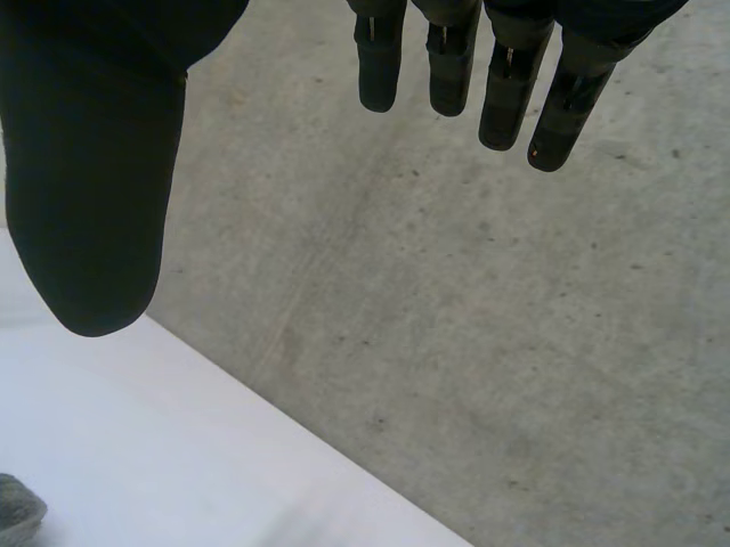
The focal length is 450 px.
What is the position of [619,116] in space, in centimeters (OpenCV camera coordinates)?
(34.3, -20.3, 59.0)

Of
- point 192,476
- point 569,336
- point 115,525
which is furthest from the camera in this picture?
point 569,336

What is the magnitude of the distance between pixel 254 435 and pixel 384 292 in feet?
0.896

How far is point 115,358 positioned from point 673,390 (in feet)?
2.454

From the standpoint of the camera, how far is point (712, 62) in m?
0.562

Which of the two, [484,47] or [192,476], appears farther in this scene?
[484,47]

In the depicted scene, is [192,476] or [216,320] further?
[216,320]

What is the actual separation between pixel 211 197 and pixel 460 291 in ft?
1.443

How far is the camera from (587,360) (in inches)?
23.52

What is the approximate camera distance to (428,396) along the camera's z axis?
25.81 inches

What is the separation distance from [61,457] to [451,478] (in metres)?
0.487

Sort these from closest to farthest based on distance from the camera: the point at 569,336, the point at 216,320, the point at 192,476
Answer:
1. the point at 192,476
2. the point at 569,336
3. the point at 216,320

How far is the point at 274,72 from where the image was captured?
731 millimetres

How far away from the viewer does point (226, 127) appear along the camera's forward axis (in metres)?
0.756

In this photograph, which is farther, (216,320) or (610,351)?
(216,320)

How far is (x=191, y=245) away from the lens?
77.1cm

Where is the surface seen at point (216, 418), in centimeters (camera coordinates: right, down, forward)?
(-19.7, 20.3, 61.0)

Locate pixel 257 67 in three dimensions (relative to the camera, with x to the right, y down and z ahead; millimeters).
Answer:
(-172, -335, 741)

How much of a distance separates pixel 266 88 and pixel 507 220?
0.440 metres

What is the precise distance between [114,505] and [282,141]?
53.9 centimetres

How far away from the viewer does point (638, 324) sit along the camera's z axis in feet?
1.906

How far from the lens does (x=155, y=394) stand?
0.595 meters

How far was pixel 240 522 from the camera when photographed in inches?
18.00
